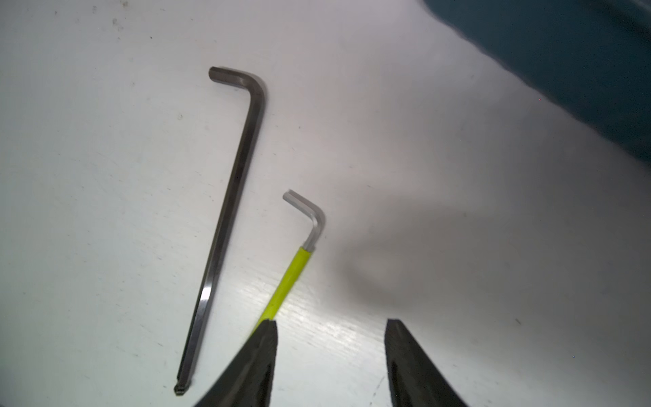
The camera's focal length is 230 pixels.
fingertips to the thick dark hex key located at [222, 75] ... left by 3 inches, up by 4 inches and forward by 4 inches
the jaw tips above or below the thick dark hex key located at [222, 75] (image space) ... below
